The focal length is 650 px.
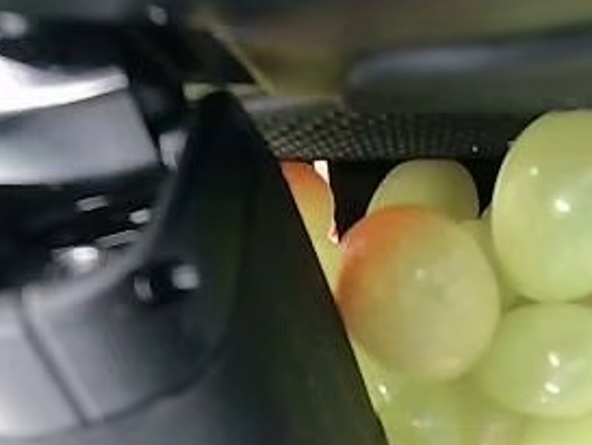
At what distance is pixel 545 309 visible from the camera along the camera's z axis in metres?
0.094

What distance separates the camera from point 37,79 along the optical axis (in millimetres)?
59

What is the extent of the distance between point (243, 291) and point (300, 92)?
2.0cm

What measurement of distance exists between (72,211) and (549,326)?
66 mm

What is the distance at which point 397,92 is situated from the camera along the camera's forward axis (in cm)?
6.5

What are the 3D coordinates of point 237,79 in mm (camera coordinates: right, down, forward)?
(-5, -13, 65)

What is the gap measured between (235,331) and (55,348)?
14 millimetres

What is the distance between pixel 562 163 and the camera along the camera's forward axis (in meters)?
0.087

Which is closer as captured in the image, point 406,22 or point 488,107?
point 406,22

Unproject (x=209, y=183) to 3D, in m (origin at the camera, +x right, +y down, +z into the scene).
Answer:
(-0.007, -0.003, 0.060)

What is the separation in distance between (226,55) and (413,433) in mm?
61

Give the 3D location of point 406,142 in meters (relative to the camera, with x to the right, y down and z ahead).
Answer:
(0.017, -0.012, 0.103)

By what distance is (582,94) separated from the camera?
7.2 cm

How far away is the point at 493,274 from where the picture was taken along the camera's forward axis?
9.3 cm

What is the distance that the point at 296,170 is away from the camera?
11.4cm

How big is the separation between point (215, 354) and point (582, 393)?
2.42 inches

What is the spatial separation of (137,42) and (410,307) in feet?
0.157

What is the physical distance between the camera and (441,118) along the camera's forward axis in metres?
0.085

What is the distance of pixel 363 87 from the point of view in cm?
6.4

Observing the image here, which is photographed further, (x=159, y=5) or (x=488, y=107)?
(x=488, y=107)
